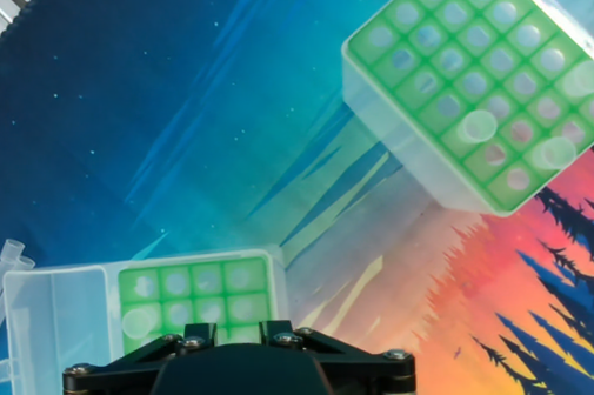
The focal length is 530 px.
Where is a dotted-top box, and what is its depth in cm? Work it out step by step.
Location: (460, 52)
Edges: (424, 137), (549, 17)
Apparent size = sqrt((549 - 424)^2 + (137 - 17)^2) = 173 px
Physical size: about 8.5 cm
Depth = focal length * physical size / apparent size = 530 * 8.5 / 173 = 26.0 cm
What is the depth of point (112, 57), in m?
0.445
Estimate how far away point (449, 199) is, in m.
0.355
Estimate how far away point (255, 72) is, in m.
0.428
